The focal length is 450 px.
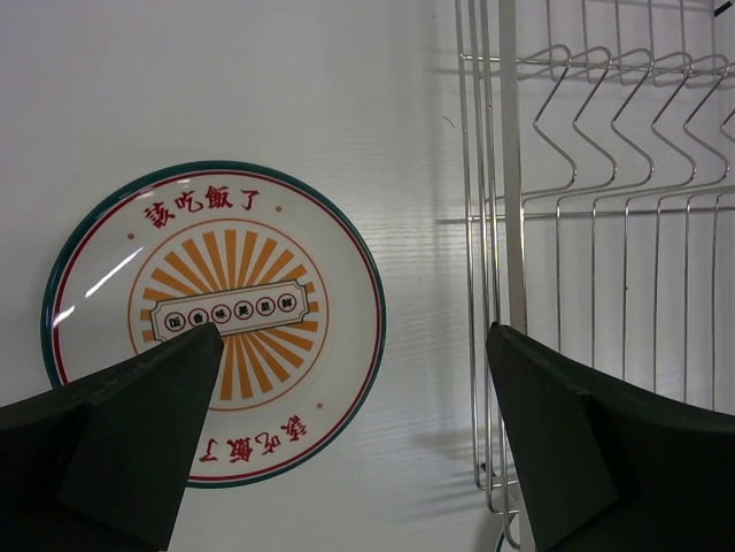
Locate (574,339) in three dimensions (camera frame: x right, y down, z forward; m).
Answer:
(0.164, 0.051, 0.361)

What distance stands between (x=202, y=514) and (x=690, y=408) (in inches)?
12.01

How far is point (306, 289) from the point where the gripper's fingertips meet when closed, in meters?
0.157

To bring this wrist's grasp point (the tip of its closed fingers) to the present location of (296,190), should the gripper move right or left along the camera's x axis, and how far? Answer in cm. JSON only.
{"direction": "left", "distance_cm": 4.0}

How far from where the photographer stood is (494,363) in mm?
139

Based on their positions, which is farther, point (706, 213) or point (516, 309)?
point (706, 213)

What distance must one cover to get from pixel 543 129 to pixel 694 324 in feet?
0.727

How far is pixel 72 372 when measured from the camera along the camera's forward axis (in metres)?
0.259

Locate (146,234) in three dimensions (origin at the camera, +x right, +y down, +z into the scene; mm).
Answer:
(-136, -26, 271)

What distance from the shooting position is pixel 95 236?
25.6 centimetres

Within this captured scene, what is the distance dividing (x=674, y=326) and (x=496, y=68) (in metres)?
0.266

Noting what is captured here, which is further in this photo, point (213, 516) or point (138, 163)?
point (213, 516)

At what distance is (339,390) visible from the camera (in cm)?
30.2

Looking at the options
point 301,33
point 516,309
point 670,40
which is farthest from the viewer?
point 670,40

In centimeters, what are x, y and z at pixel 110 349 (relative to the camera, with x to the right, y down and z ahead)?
(-15.9, 4.4, 27.2)

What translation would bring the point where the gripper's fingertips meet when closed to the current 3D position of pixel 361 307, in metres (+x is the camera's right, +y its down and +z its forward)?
(-0.001, 0.003, 0.158)

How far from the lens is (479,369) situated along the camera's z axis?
1.118ft

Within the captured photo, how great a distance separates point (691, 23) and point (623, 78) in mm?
85

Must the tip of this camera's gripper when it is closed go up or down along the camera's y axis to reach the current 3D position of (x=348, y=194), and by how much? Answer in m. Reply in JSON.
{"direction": "up", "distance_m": 0.075}

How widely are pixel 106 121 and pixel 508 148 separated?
23.5 cm

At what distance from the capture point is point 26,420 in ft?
0.229

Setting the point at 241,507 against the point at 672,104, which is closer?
the point at 241,507

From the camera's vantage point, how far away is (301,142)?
0.300m

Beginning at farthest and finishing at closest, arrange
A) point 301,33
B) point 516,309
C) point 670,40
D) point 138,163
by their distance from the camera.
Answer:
point 670,40 → point 301,33 → point 138,163 → point 516,309

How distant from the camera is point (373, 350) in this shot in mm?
300

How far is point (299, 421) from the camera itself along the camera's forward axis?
29.7cm

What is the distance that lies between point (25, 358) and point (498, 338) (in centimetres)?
27.8
